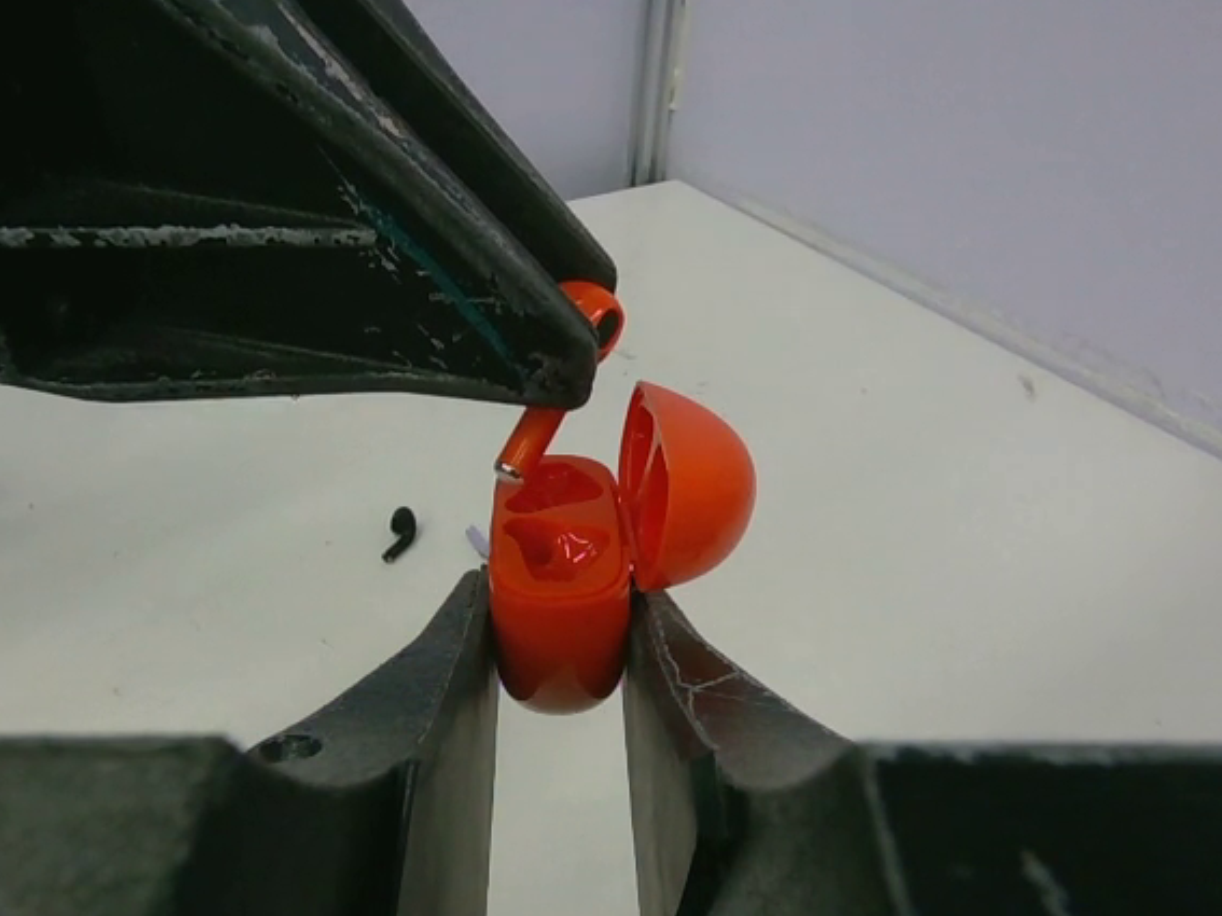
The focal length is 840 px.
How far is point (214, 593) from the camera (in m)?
0.418
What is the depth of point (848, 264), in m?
0.745
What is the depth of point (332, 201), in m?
0.104
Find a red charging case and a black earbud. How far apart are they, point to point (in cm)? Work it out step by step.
Red charging case: pixel (582, 533), depth ≈ 12.8 cm
Black earbud: pixel (406, 522), depth ≈ 45.3 cm
Gap across the image ≈ 9.3 cm
Depth gap = 45.3 - 12.8 = 32.5 cm
Total distance = √(gap across the image² + depth gap²) = √(9.3² + 32.5²) = 33.8 cm
